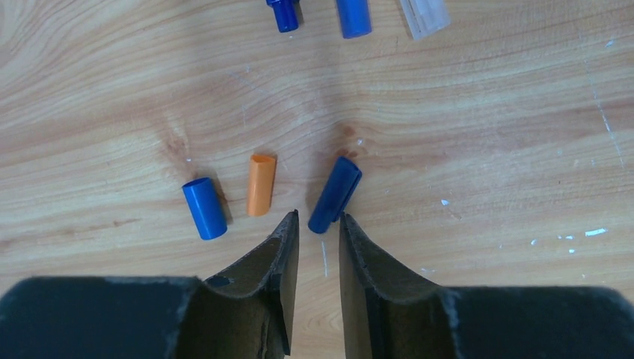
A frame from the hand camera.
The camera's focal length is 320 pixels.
From the end effector fingertips to the dark blue cap at <355, 16> it is 88 millimeters.
The lateral correction needed for the orange cap at <262, 162> is to the left.
The orange cap at <262, 162> appears at a camera distance of 158 millimeters.
